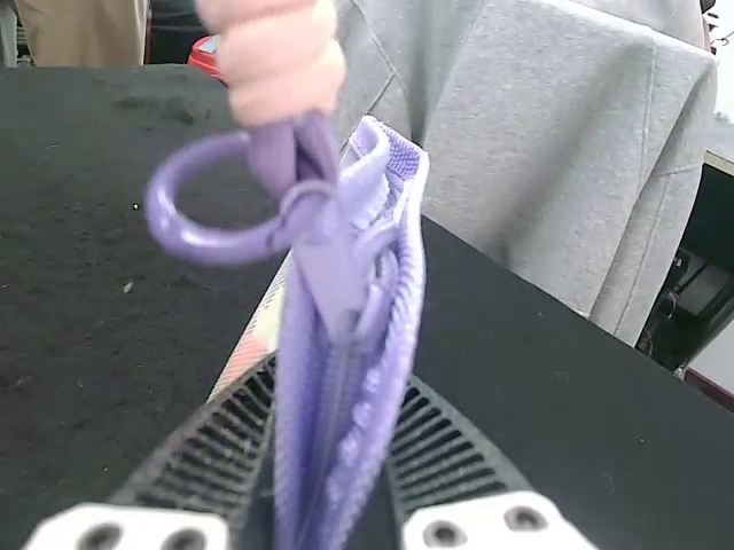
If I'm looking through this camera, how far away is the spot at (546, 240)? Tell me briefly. The camera is 0.629 m from the spot at (546, 240).
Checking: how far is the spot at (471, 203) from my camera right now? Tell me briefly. Estimated at 0.672 m.
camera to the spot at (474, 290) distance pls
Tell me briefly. The camera is 0.468 m from the spot at (474, 290).
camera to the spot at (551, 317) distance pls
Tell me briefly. Depth: 0.462 m.
